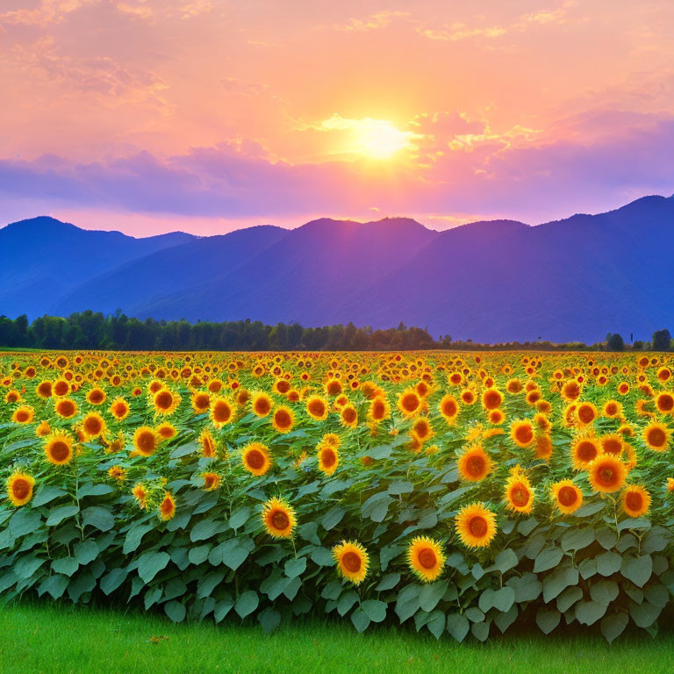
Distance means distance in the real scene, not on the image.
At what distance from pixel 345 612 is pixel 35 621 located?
9.03ft

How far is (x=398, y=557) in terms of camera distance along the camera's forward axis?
20.9 feet

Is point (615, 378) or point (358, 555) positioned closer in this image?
point (358, 555)

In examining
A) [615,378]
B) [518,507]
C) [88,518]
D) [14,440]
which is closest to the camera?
[518,507]

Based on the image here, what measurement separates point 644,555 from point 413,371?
840 cm

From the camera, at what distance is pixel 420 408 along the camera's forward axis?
299 inches

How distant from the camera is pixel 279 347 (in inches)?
2697

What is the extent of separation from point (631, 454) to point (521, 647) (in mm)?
1768

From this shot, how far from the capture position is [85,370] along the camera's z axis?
54.7 feet

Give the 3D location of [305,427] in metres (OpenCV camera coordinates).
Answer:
(-0.31, 0.90, 7.64)

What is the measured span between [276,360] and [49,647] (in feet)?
45.3

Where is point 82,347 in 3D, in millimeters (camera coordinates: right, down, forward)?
(-24575, 1057, 74312)

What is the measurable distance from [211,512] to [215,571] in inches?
19.6

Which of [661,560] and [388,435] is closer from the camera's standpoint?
[661,560]

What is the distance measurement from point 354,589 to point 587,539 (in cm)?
196

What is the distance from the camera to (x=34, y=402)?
1027 cm

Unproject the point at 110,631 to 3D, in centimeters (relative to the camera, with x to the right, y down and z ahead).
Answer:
(-189, 245, 643)

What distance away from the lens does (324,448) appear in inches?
257

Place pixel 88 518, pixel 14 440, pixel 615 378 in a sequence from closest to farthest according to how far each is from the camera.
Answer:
1. pixel 88 518
2. pixel 14 440
3. pixel 615 378

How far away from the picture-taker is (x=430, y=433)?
6.94 m

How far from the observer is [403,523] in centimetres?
659

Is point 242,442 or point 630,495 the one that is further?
point 242,442

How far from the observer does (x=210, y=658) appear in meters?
5.79
